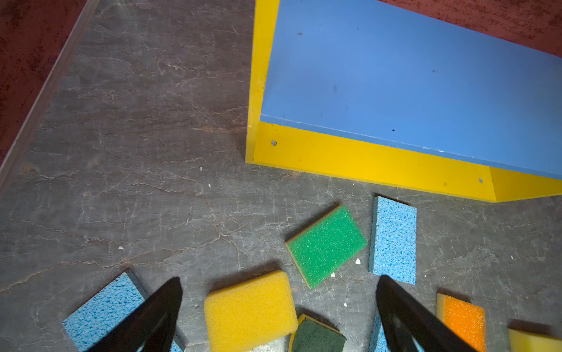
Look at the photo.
Prompt: Would a block dropped immediately to the image-right of the thick yellow sponge at (250, 314) crowd the space between the thick yellow sponge at (250, 314) and the half-hidden blue sponge at (393, 238)?
Response: yes

Prompt: Which of the thick yellow sponge at (250, 314) or the half-hidden blue sponge at (393, 238) sits with a smaller gap to the image's lower border?
Response: the thick yellow sponge

Prompt: If a person described the half-hidden blue sponge at (393, 238) as being to the left of the thick yellow sponge at (250, 314) here, did they make an error?
Response: yes

